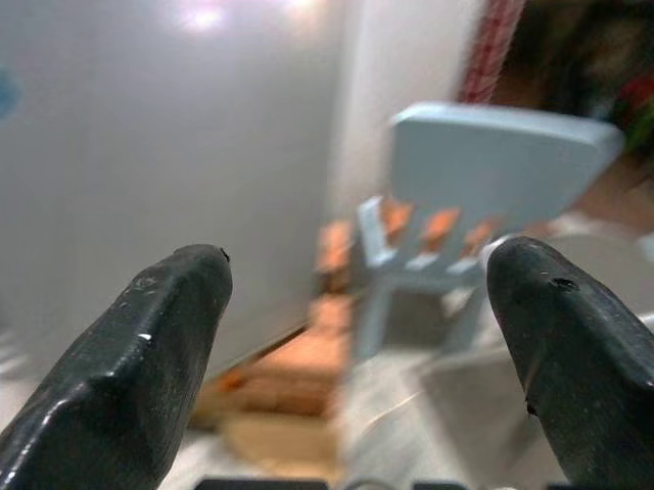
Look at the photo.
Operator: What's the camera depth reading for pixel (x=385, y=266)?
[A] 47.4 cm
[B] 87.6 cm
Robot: [B]
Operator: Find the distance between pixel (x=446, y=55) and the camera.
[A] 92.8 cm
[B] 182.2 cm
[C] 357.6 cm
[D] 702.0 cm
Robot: [A]
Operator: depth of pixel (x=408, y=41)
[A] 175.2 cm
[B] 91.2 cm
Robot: [B]
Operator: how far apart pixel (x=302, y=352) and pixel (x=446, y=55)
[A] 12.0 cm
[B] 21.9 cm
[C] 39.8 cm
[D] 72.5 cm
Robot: [D]
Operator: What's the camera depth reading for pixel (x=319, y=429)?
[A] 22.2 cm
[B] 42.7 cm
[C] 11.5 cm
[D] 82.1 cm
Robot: [D]
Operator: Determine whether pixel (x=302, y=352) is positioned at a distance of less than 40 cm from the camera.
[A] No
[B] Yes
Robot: [A]
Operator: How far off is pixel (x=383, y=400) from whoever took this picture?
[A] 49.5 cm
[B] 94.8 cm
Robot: [B]
